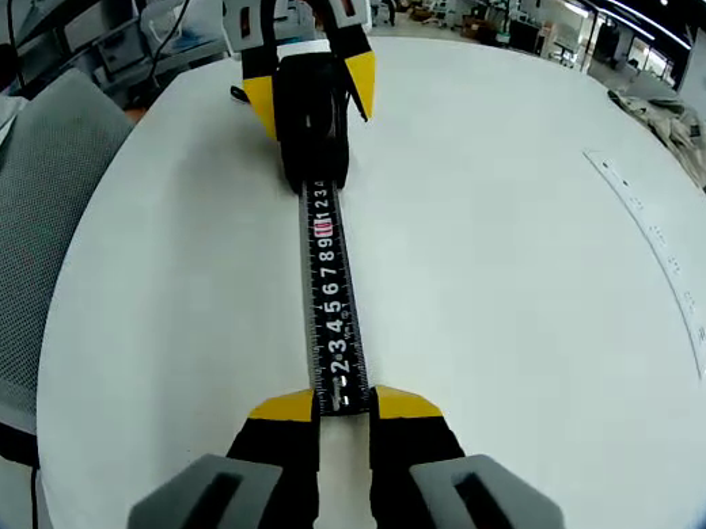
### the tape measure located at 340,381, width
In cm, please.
2.3 centimetres

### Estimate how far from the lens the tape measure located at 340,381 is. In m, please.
0.115 metres

